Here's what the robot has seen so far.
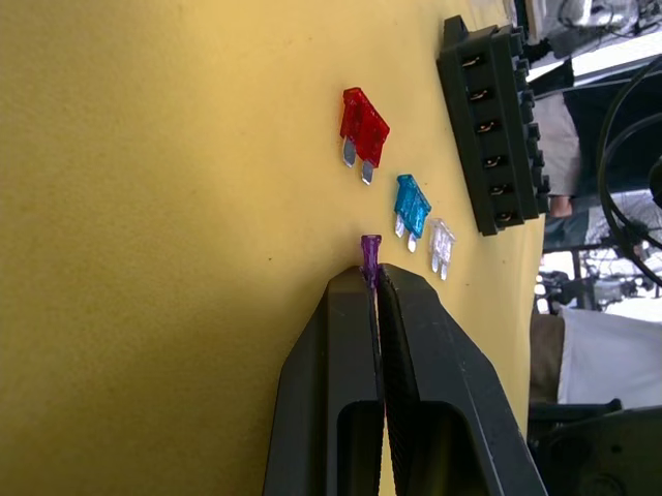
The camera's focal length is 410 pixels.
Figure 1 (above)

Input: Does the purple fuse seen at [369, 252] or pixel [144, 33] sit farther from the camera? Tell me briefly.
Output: The purple fuse seen at [369, 252] is farther.
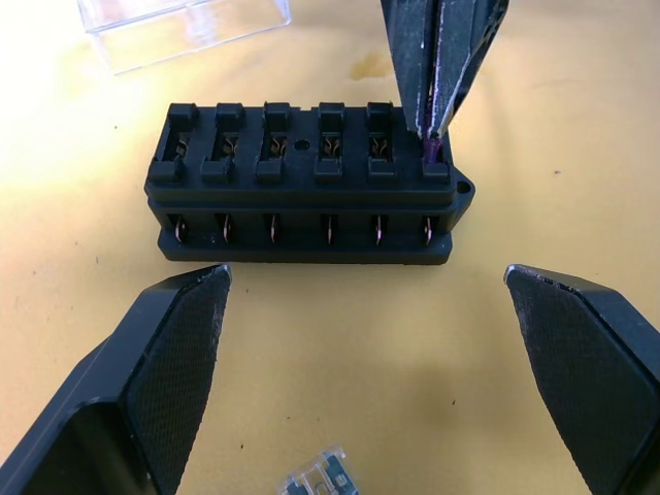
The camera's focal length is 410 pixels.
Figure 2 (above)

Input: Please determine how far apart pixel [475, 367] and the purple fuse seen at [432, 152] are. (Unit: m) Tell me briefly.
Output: Just about 0.059 m.
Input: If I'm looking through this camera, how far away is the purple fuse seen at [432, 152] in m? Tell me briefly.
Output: The camera is 0.108 m from the purple fuse seen at [432, 152].
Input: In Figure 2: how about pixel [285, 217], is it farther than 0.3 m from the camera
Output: nope
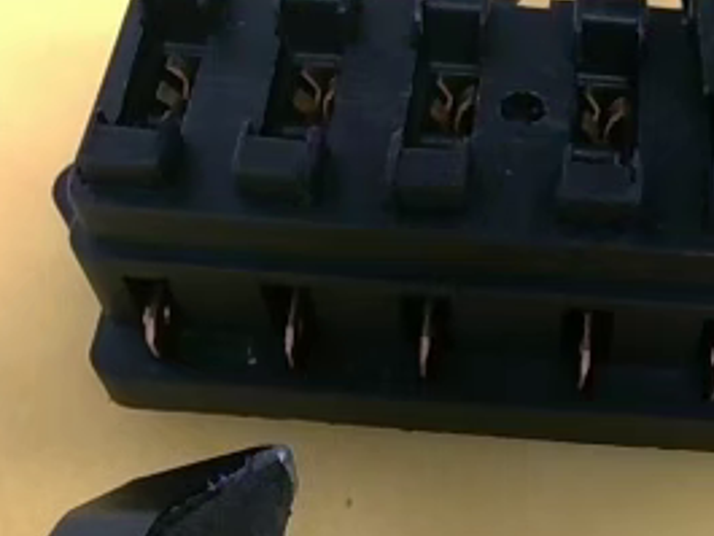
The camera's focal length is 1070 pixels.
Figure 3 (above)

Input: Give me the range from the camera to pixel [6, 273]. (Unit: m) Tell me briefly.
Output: The depth is 0.140 m.
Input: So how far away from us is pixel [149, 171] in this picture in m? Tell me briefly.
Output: Looks like 0.108 m.
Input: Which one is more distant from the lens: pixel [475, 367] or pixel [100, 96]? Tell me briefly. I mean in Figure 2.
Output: Probably pixel [100, 96].
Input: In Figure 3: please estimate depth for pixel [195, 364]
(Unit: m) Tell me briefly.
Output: I'd estimate 0.122 m.
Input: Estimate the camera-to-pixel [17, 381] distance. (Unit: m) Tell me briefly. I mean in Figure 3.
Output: It's 0.132 m away.
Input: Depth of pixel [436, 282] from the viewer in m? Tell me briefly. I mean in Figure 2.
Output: It's 0.125 m away.
